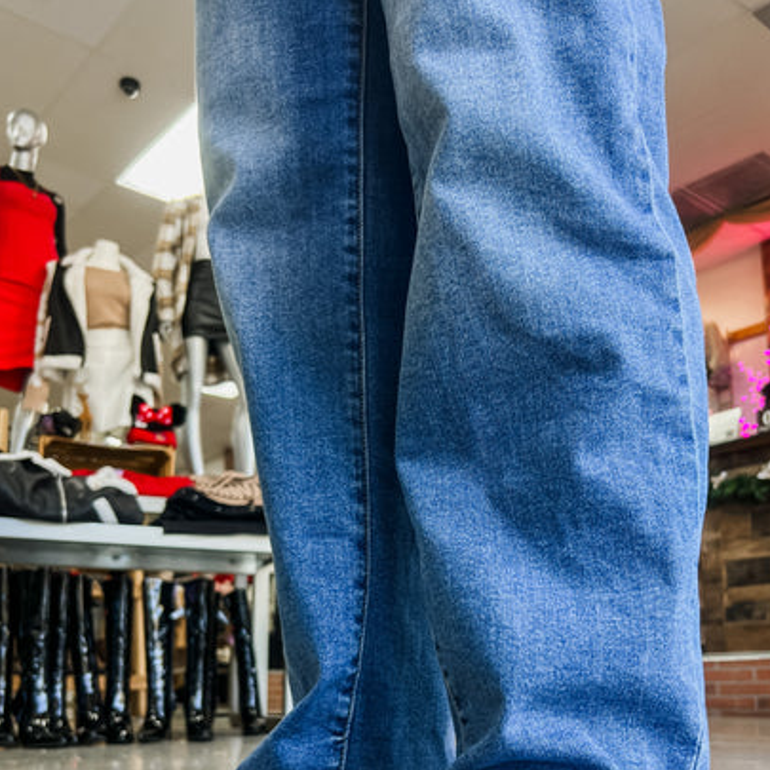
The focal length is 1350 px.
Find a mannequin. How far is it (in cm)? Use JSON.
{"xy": [196, 326], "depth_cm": 444.4}
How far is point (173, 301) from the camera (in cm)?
449.7
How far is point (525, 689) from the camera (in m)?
1.58
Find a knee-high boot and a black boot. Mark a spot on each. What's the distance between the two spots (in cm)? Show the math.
Knee-high boot: pixel (35, 660), depth ≈ 348.6 cm
Black boot: pixel (84, 662), depth ≈ 359.2 cm
Difference in the image plane ≈ 10.3 cm
Depth difference = 359.2 - 348.6 = 10.6 cm
Straight-line distance = √(difference in the image plane² + depth difference²) = √(10.3² + 10.6²) = 14.8 cm
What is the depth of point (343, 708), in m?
1.71
